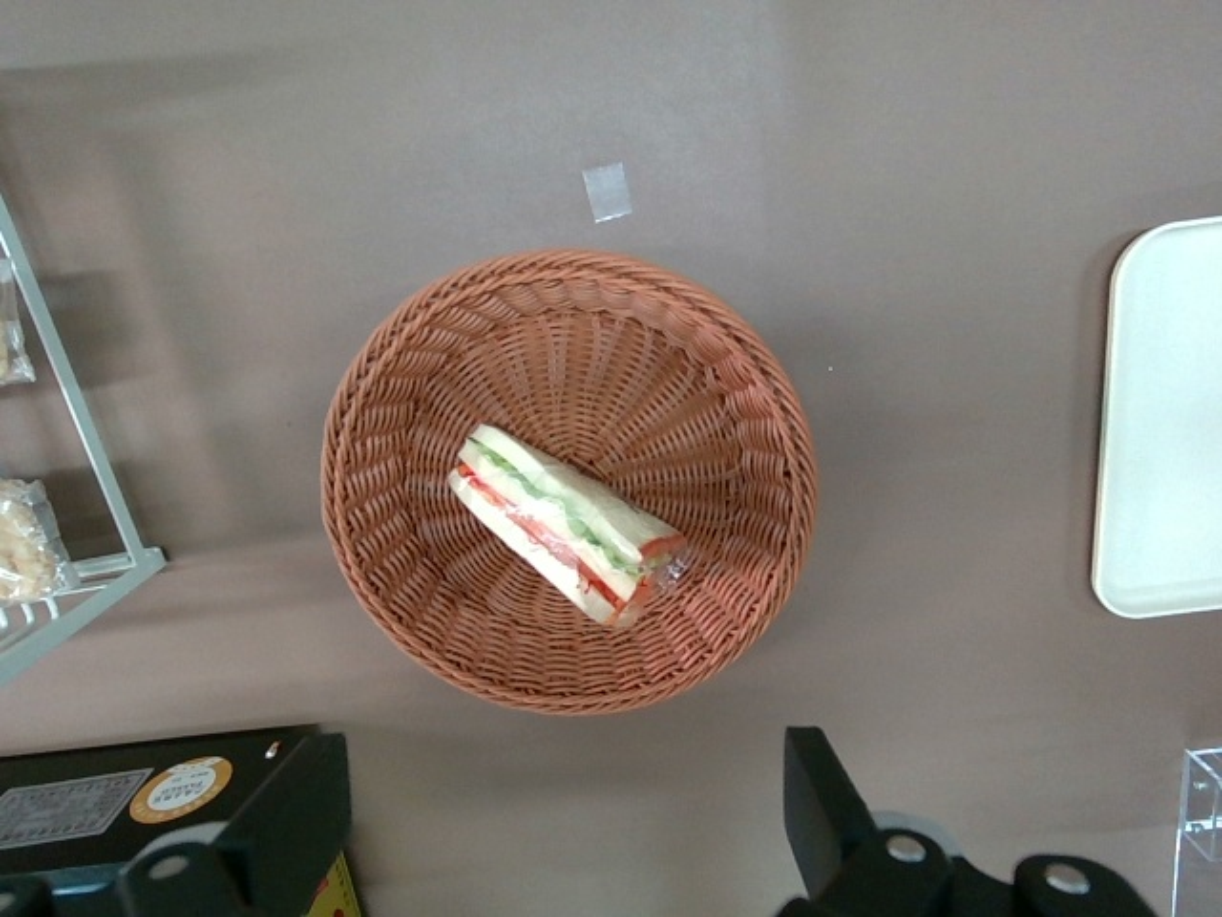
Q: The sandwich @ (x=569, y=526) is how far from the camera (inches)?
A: 15.8 in
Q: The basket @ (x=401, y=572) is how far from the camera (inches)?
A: 19.0 in
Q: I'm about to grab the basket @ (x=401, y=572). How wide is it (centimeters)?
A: 29.3 cm
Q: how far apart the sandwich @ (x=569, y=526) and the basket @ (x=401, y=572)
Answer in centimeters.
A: 14.5 cm
